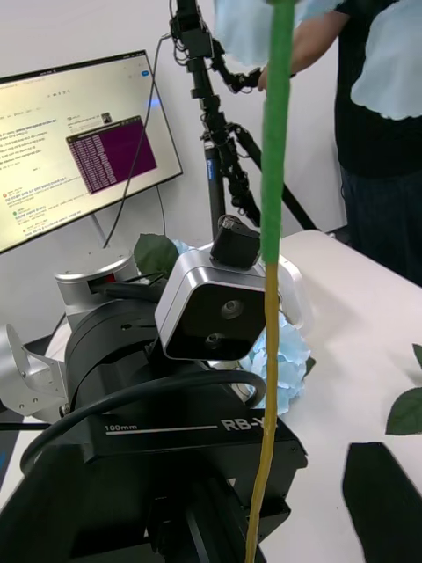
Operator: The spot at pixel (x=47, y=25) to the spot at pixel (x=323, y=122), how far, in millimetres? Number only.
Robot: 1558
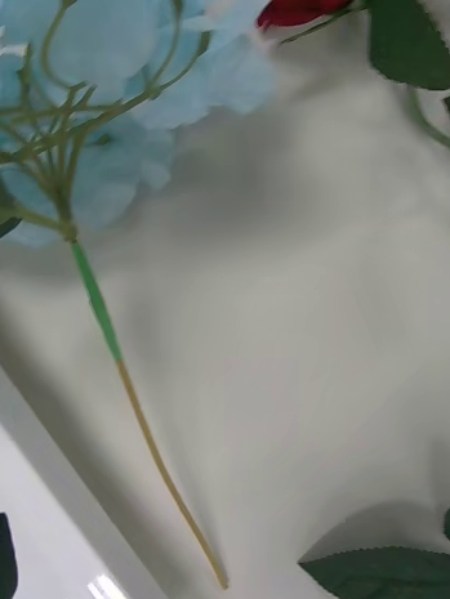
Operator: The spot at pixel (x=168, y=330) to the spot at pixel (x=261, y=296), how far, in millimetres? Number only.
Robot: 46
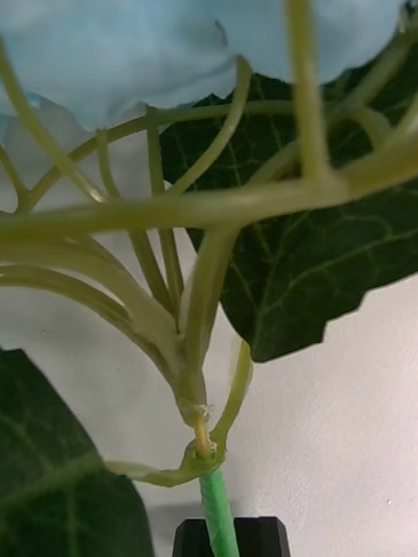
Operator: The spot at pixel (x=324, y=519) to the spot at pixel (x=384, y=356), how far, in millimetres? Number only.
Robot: 44
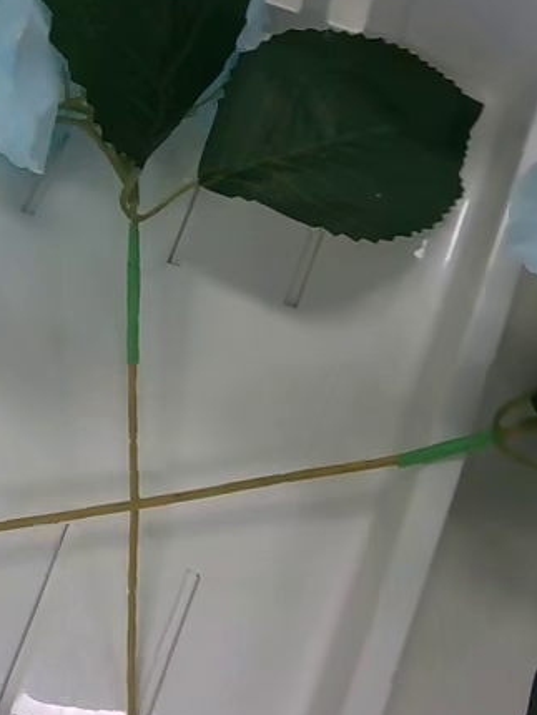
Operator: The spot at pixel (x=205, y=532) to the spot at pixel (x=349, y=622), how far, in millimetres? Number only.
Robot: 58
